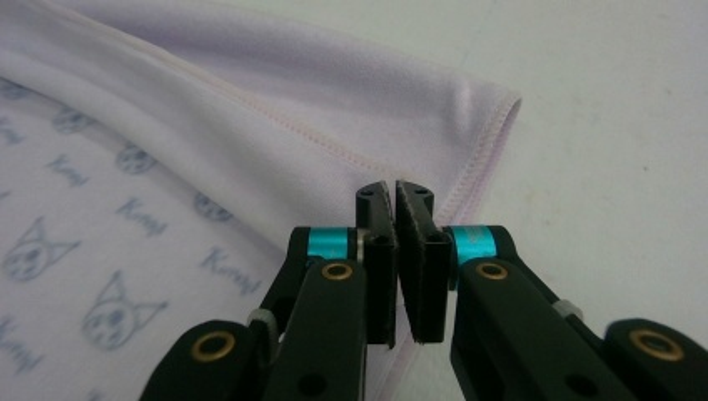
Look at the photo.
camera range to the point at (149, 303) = 0.141 m.
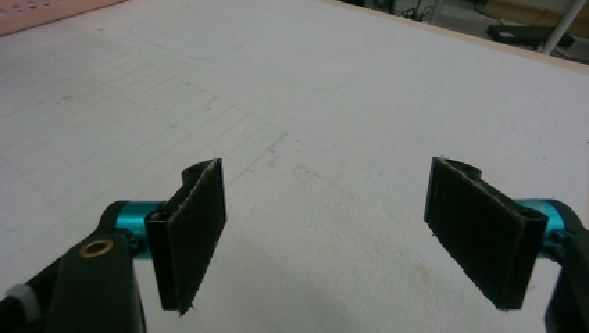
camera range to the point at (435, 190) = 0.098 m.
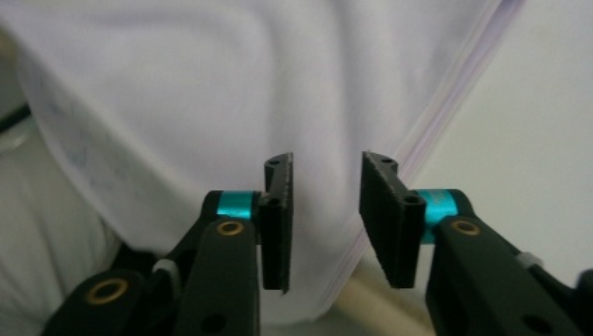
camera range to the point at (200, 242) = 0.063 m.
